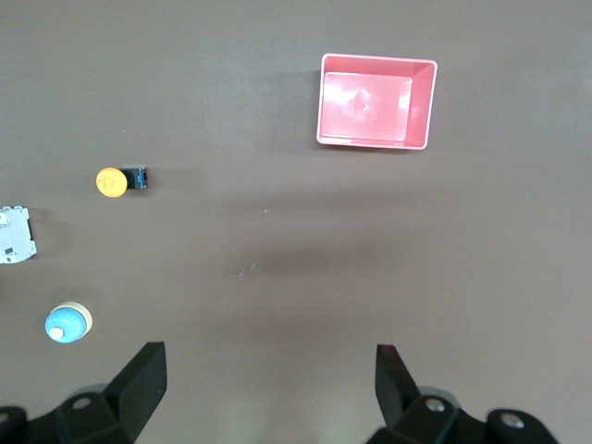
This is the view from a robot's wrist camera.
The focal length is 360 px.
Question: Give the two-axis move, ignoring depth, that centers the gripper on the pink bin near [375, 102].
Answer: To point right at the pink bin, I need to shift 0.125 m to the right and 0.193 m up.

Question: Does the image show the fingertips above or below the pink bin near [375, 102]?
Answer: The fingertips appear below the pink bin near [375, 102] in the image.

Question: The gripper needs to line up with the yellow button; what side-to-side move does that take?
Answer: The sideways correction needed to align the end effector with the yellow button is 0.229 m to the left.

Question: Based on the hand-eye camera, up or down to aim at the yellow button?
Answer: In the camera picture, the vertical way to aim at the yellow button is up.

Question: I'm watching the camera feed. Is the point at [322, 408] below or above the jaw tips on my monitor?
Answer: The point at [322, 408] appears below the jaw tips in the image.

